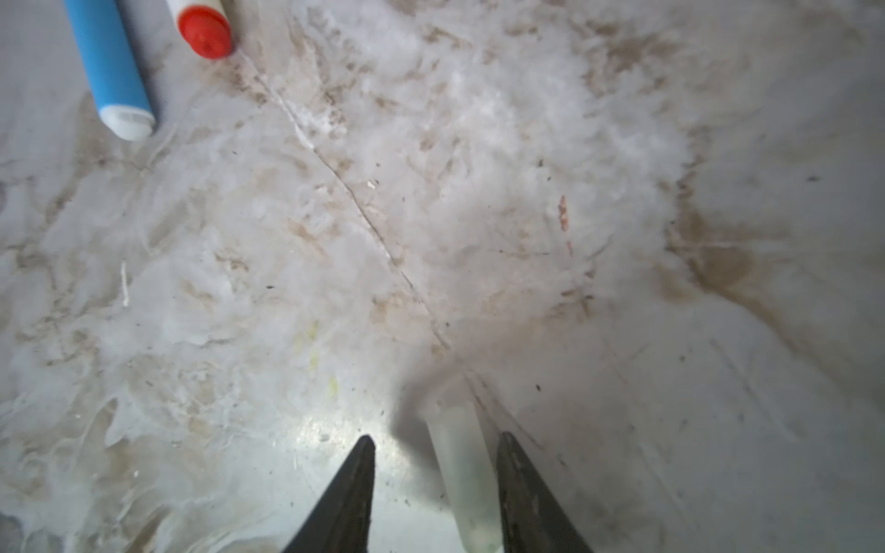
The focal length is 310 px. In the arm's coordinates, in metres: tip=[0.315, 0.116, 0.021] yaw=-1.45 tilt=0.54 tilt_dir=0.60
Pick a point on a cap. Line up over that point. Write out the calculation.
Cap: pixel (204, 27)
Where the gripper would land: (438, 439)
Offset right in the image ≈ -0.078 m
Offset up in the image ≈ 0.128 m
Image right, in the arm's axes = (cos(yaw), sin(yaw)) = (cos(-1.45), sin(-1.45)) = (0.121, -0.993)
Image up, in the arm's axes = (-sin(yaw), cos(yaw)) = (0.993, 0.121)
Move = offset right × image right + offset up × image up = -0.078 × (0.121, -0.993) + 0.128 × (0.993, 0.121) = (0.118, 0.093) m
Target = tip + move = (0.315, 0.116) + (0.118, 0.093) = (0.433, 0.209) m
Length of the move = √(0.118² + 0.093²) = 0.150 m
Lined up to begin with (within 0.02 m)? 0.150 ≥ 0.02, so no
